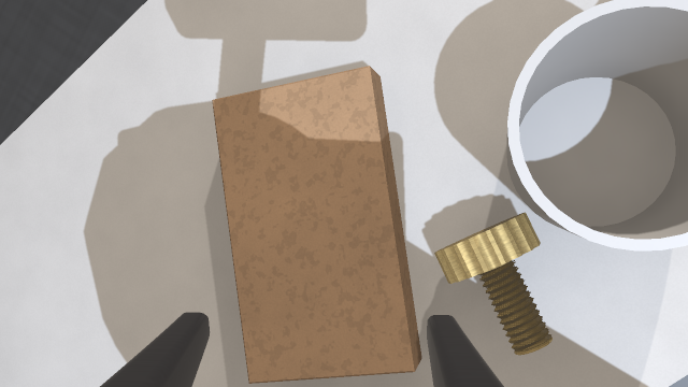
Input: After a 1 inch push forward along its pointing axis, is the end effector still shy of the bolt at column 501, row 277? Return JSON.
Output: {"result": true}
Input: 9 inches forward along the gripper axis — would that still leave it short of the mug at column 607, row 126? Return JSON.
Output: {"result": false}
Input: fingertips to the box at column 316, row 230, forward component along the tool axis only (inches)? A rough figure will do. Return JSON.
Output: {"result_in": 4}
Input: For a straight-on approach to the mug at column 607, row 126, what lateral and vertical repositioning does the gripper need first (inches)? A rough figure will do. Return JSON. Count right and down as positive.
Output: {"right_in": 4, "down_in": -1}
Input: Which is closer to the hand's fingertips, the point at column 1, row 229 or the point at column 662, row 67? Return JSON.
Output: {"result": "point at column 662, row 67"}
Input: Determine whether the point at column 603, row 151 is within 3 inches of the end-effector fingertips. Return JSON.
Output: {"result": false}
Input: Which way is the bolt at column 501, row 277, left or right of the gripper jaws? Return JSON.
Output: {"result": "right"}
